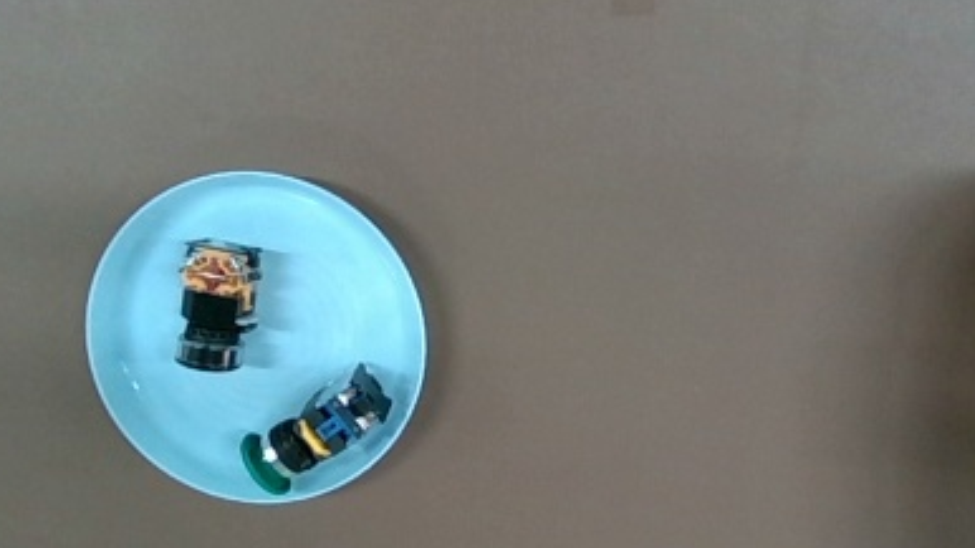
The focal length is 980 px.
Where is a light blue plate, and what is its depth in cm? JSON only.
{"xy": [339, 304], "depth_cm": 54.1}
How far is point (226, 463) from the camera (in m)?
0.556
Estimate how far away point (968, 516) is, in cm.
55.5
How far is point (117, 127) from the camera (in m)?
0.528
